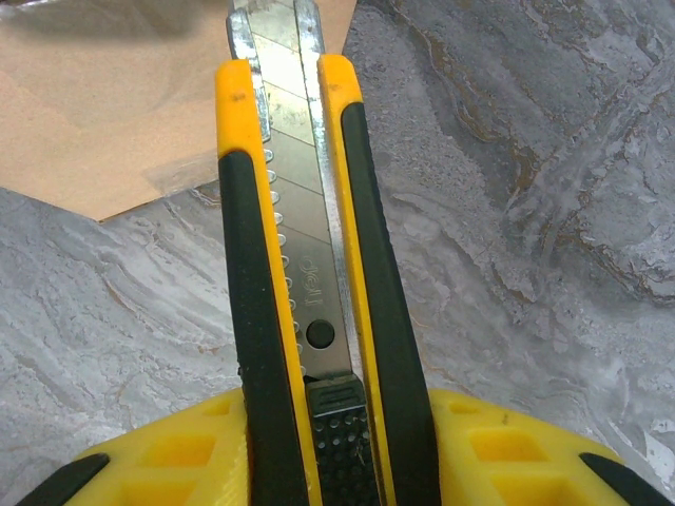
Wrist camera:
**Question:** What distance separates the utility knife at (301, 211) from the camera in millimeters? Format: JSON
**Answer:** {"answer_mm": 84}

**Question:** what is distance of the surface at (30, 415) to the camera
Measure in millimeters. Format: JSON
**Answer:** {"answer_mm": 222}

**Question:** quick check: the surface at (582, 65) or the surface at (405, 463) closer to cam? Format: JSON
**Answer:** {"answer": "surface at (405, 463)"}

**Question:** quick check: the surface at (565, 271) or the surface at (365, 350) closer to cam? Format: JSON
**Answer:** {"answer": "surface at (365, 350)"}

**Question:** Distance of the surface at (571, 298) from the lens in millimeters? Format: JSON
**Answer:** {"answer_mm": 283}

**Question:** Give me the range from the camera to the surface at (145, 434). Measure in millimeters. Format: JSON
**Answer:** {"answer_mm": 68}

